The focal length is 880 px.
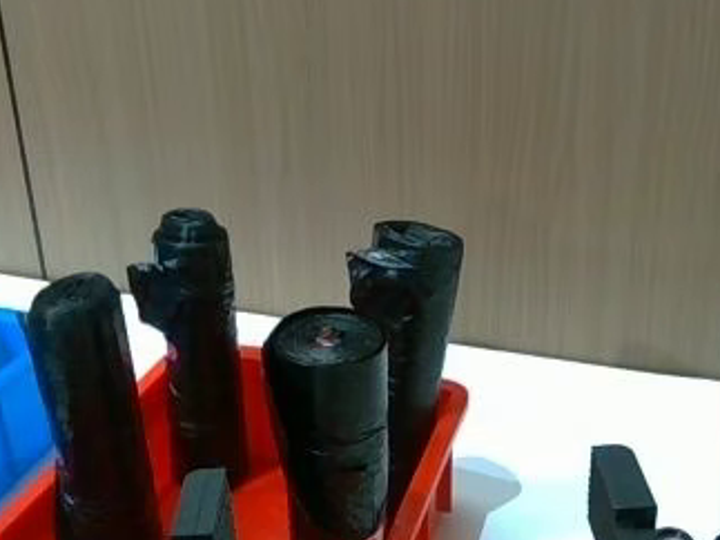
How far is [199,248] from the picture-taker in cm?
45.1

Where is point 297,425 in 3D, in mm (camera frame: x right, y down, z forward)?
(-23, 57, 334)

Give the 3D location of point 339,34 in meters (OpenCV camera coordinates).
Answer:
(-0.014, -0.161, 0.592)

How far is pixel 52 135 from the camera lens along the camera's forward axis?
71.1 cm

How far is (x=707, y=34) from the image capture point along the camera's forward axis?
512mm

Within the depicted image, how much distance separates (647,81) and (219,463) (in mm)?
343

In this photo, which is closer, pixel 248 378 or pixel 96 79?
pixel 248 378

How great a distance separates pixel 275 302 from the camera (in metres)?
0.705

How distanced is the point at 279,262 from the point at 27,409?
0.742 feet

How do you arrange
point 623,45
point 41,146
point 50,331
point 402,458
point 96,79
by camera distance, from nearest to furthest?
point 50,331 → point 402,458 → point 623,45 → point 96,79 → point 41,146

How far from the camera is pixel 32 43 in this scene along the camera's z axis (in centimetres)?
68.1

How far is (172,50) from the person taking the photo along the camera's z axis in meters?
0.642

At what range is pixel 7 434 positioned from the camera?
0.510 m

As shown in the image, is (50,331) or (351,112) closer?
(50,331)

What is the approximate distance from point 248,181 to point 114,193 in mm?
123

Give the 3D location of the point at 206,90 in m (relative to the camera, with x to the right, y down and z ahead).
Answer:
(-0.113, -0.133, 0.646)

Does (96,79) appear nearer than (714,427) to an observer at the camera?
No

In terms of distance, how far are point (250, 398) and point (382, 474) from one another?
0.185 m

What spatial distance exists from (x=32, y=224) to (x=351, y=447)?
513 mm

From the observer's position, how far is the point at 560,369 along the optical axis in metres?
0.625

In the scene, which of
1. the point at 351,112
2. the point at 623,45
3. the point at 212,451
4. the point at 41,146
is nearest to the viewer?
the point at 212,451

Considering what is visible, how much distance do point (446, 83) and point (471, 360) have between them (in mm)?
201

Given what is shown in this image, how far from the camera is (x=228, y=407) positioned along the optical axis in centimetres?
49.2
